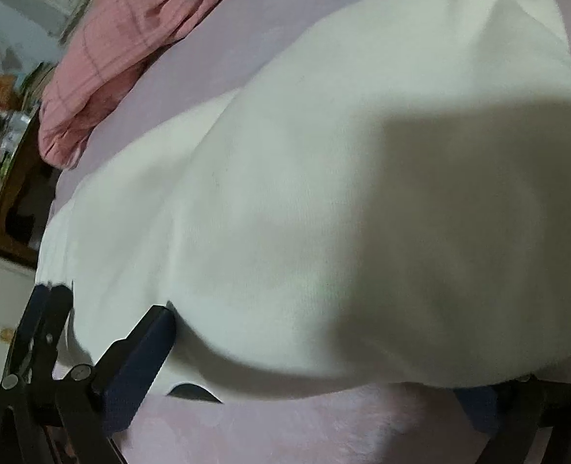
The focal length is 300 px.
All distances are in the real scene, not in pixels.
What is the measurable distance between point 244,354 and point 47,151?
739 mm

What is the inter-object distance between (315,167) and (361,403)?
0.286 ft

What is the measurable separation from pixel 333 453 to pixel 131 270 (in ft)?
0.380

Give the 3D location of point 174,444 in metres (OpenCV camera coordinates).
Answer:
(-0.069, 0.129, 0.140)

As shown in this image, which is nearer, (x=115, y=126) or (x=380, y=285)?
(x=380, y=285)

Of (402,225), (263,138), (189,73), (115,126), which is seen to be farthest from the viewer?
(115,126)

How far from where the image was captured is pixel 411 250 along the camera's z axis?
0.225ft

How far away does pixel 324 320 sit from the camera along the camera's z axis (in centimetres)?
7.6

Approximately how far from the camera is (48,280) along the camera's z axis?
0.692 feet

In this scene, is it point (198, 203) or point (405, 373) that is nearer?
point (405, 373)

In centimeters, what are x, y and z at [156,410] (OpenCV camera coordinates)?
(-8.6, 11.7, 15.9)

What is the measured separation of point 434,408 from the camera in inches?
3.25

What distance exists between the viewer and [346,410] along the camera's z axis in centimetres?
10.0

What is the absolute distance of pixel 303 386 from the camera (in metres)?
0.086

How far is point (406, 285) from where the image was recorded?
0.224ft

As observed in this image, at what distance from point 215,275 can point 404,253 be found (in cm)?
5.8

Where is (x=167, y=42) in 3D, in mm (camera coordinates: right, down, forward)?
(-215, -332, 427)

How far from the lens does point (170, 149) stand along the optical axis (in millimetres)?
155

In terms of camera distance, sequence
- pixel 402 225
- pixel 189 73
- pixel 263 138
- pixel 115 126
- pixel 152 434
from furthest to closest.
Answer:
pixel 115 126 > pixel 189 73 > pixel 152 434 > pixel 263 138 > pixel 402 225

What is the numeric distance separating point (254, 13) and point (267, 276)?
328 millimetres

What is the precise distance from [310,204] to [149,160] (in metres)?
0.123

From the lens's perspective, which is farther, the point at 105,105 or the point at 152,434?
the point at 105,105

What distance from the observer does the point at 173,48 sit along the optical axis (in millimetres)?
420
